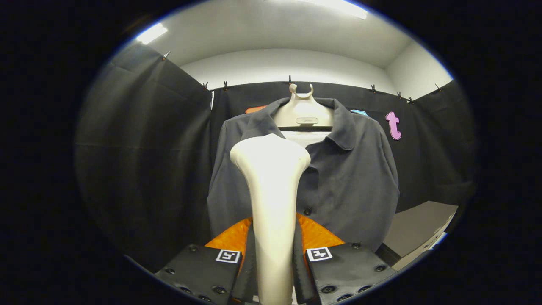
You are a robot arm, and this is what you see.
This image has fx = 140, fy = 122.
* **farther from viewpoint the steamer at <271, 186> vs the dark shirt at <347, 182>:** The dark shirt
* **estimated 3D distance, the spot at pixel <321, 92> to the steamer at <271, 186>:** 1224 millimeters
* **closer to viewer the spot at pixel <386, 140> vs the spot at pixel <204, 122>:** The spot at pixel <386, 140>
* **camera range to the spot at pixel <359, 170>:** 264 millimeters
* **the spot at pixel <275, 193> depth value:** 115 millimeters
